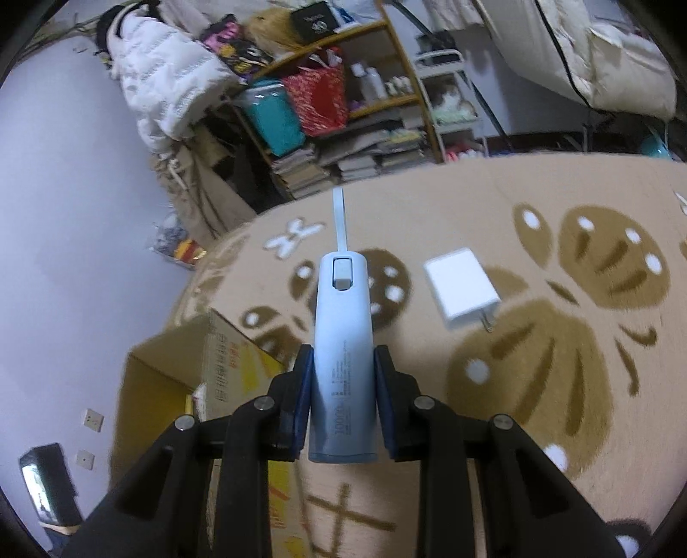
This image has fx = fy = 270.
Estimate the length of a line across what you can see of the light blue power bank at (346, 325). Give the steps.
True span: about 2.6 cm
Opposite edges: (314, 325), (372, 325)
Apparent span = 372 - 314 = 58 px
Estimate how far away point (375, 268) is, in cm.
29.4
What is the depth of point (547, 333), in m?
0.17
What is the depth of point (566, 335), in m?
0.16
